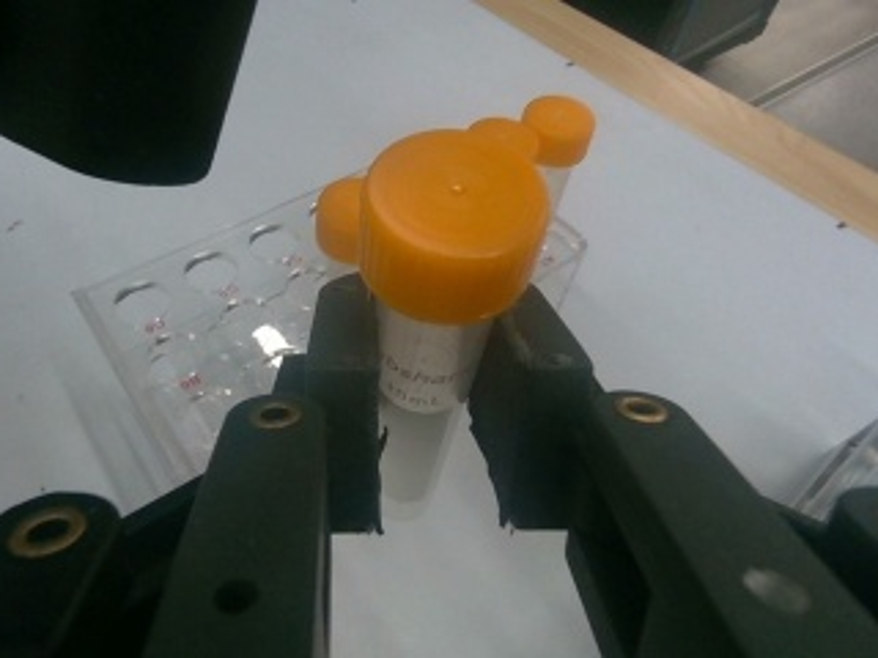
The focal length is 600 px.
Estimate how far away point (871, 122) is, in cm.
164.3
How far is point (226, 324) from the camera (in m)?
0.187
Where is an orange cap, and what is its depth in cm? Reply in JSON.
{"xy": [558, 116], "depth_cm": 16.9}
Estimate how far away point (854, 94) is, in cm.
172.8
